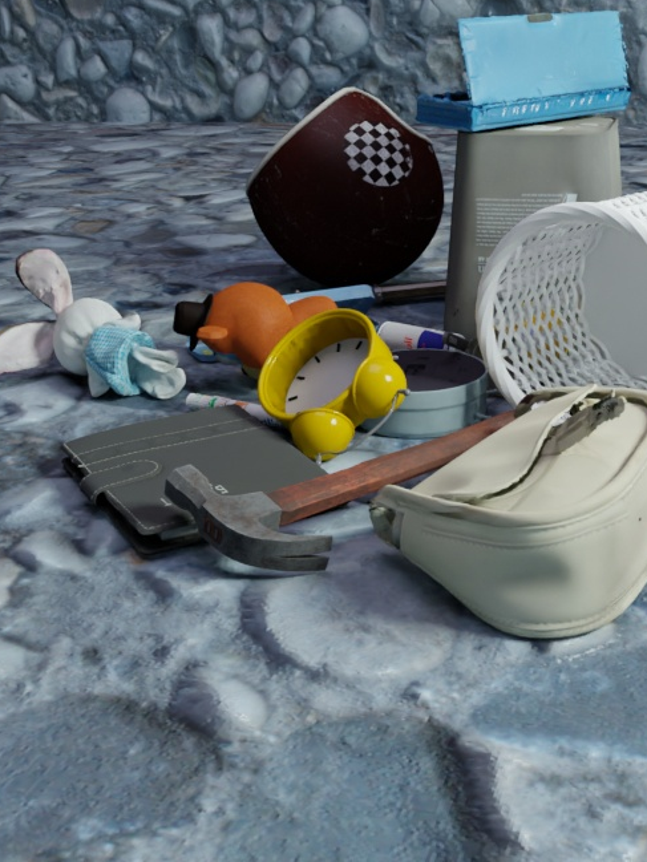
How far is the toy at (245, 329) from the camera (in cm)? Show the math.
Edges: (174, 330), (336, 306)
Physical size ≈ 15.6 cm
Apparent size = √((336 − 174)² + (330 − 306)²) = 164 px
Focal length ≈ 1220 px
Distance = focal length × physical size ÷ apparent size = 1220 × 15.6 ÷ 164 = 116.0 cm
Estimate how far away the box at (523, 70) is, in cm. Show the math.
Edges: (416, 100), (629, 89)
Physical size ≈ 21.8 cm
Apparent size = √((629 − 416)² + (100 − 89)²) = 213 px
Distance = focal length × physical size ÷ apparent size = 1220 × 21.8 ÷ 213 = 124.9 cm
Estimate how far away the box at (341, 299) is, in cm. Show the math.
Edges: (191, 355), (374, 288)
Physical size ≈ 20.7 cm
Apparent size = √((374 − 191)² + (355 − 288)²) = 195 px
Distance = focal length × physical size ÷ apparent size = 1220 × 20.7 ÷ 195 = 129.5 cm
